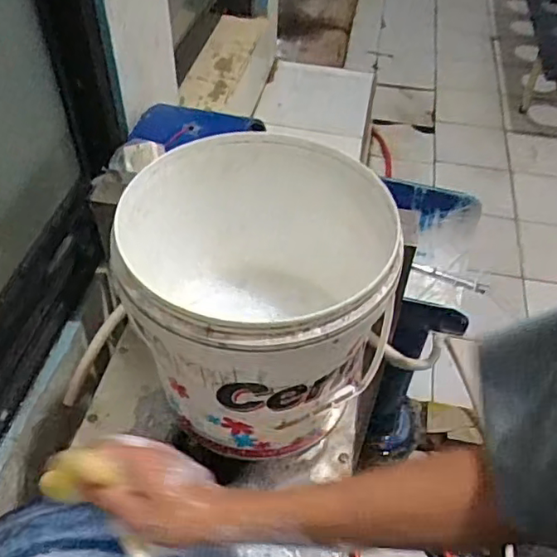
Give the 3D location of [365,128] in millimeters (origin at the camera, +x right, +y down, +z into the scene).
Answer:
(364, -626, 2463)

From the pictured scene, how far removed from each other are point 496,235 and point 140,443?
1.817 m

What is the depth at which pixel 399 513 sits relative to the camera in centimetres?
45.0

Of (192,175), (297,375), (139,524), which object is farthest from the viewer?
(192,175)

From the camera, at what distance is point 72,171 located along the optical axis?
38.99 inches

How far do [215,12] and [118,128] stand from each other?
145.1 cm

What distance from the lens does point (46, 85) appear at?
88.4cm

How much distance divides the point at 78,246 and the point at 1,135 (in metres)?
0.202

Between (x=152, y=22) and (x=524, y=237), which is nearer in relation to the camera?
(x=152, y=22)

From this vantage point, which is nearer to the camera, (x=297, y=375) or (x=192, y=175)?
(x=297, y=375)

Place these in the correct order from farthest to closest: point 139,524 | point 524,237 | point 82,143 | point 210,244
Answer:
point 524,237
point 82,143
point 210,244
point 139,524

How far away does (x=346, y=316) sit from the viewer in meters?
0.564

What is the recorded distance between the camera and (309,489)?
1.532 feet

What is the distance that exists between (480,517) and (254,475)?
0.381 metres

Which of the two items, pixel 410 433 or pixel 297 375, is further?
pixel 410 433

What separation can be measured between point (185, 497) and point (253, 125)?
72.9cm

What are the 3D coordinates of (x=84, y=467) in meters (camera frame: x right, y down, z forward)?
(-0.152, 0.148, 0.464)

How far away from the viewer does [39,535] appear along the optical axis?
467mm

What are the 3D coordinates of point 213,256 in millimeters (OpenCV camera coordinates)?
(-92, -31, 841)

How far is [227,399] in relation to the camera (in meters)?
0.643

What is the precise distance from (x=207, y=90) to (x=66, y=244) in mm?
976

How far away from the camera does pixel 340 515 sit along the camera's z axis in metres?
0.456

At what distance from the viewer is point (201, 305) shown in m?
0.834
